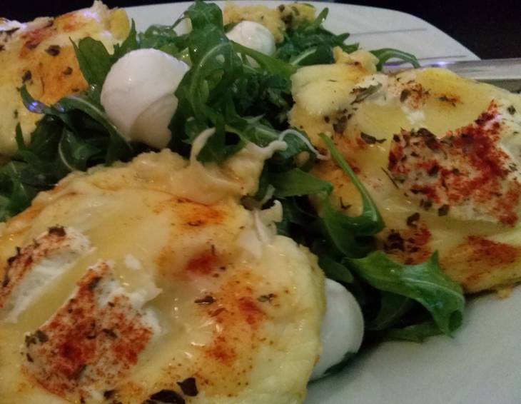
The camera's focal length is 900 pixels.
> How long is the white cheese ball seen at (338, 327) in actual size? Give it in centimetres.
2.6cm
